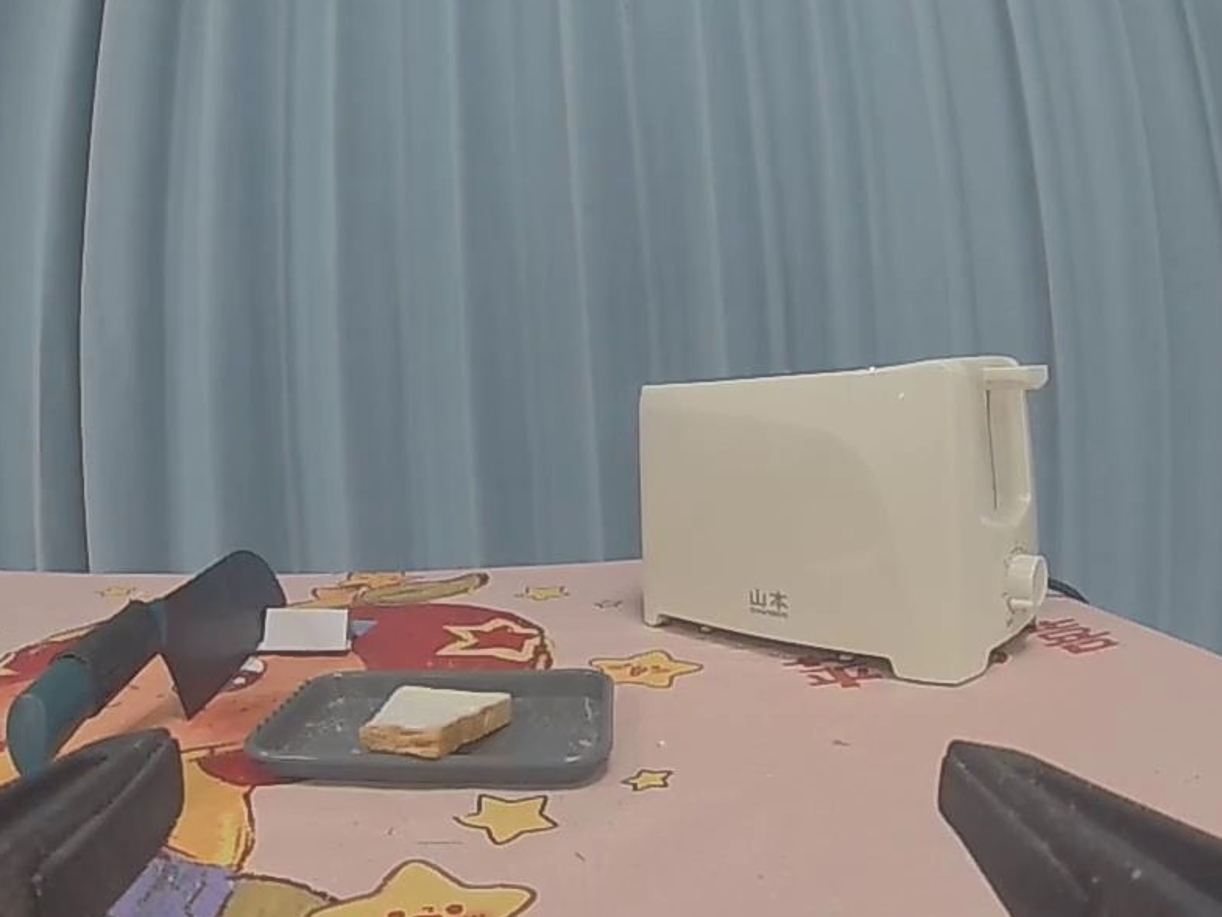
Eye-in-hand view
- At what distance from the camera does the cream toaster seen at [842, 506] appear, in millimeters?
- 406 mm
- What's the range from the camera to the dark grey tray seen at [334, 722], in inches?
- 13.9 in
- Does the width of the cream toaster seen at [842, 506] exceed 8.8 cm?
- Yes
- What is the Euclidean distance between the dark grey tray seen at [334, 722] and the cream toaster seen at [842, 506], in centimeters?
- 27.4 cm
